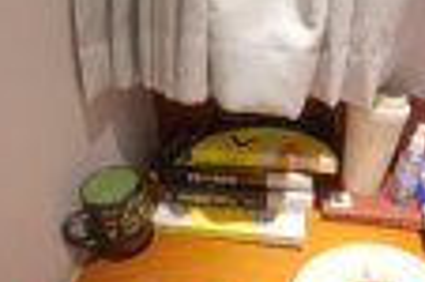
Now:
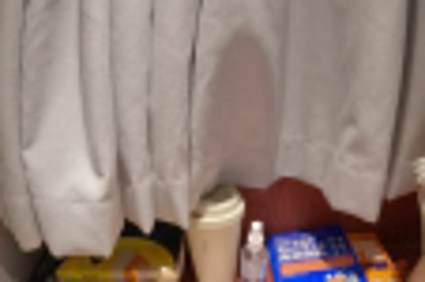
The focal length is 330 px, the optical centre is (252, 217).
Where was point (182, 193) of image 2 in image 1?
[375, 72]
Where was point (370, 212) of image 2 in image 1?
out of view
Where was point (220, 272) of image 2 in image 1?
[371, 174]
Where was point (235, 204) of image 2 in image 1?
[403, 104]
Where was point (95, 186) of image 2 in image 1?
[303, 36]
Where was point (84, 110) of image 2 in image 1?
out of view
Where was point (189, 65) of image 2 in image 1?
out of view
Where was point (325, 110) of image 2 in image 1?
out of view
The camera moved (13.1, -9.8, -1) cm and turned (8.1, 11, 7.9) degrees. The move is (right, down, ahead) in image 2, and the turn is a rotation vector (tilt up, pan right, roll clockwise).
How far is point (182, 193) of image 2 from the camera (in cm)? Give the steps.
Match in image 1: (375, 72)
Lens distortion: too large to triangulate
Depth by eye ≈ 37.3 cm
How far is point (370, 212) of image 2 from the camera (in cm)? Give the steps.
Match in image 1: out of view, so can't triangulate
Depth by eye ≈ 41.6 cm
